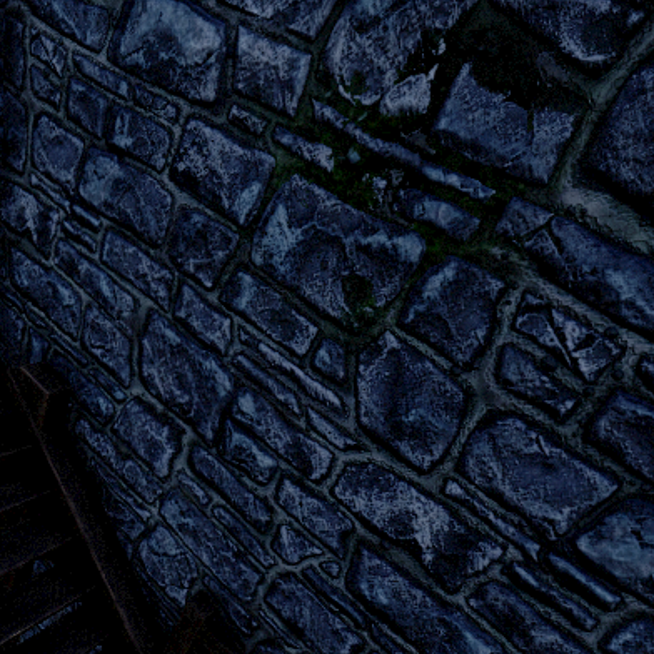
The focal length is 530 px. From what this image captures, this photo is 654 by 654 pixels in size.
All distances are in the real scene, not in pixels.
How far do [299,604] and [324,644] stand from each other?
0.91ft

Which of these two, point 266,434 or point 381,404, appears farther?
point 266,434

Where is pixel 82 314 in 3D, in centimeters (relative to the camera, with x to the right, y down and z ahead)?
(-179, -8, 377)

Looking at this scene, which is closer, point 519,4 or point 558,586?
point 519,4

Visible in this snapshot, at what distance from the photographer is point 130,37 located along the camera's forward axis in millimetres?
3148

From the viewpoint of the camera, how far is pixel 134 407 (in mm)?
3628

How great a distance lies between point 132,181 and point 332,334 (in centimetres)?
164

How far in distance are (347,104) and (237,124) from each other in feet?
2.07

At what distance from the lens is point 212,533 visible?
340cm

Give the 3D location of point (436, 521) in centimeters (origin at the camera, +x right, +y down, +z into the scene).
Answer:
(53, 96, 258)

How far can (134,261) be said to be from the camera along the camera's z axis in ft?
11.2

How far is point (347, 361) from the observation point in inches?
107

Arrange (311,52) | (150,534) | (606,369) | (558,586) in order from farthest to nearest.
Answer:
(150,534)
(311,52)
(558,586)
(606,369)

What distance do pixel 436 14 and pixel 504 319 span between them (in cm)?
122

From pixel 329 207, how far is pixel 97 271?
1.86 meters

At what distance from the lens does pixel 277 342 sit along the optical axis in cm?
292

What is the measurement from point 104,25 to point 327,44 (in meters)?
1.55

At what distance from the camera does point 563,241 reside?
218 centimetres

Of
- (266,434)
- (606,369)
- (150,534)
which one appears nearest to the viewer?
(606,369)

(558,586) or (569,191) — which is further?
(558,586)

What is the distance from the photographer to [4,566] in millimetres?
3387

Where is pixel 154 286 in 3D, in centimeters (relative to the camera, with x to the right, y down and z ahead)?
(-110, -25, 334)

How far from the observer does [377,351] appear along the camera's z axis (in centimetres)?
262
